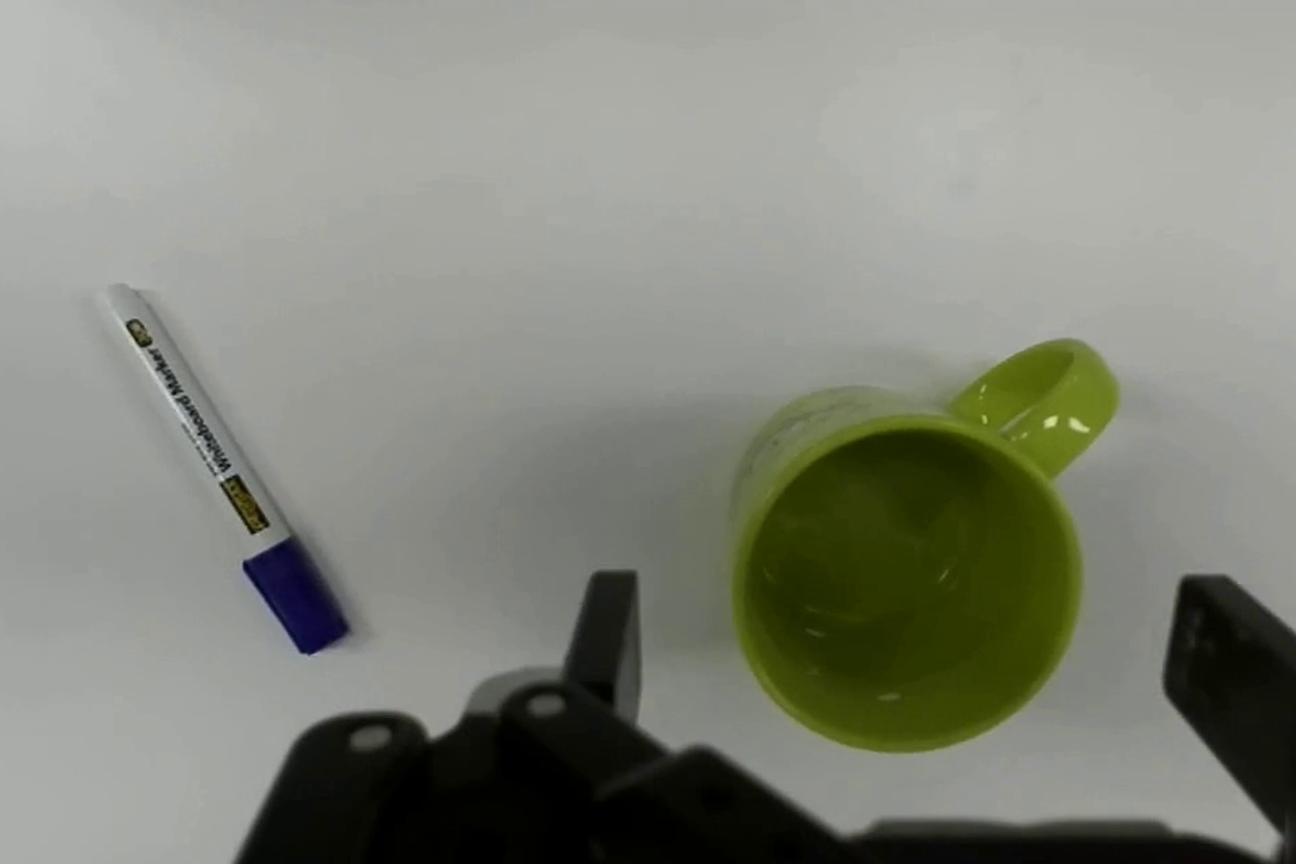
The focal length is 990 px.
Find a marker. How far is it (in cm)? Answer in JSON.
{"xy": [219, 461], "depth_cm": 33.0}
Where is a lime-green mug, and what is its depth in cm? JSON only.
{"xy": [903, 582], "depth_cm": 33.5}
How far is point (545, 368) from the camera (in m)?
0.326
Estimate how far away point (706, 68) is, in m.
0.307
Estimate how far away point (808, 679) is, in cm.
28.0
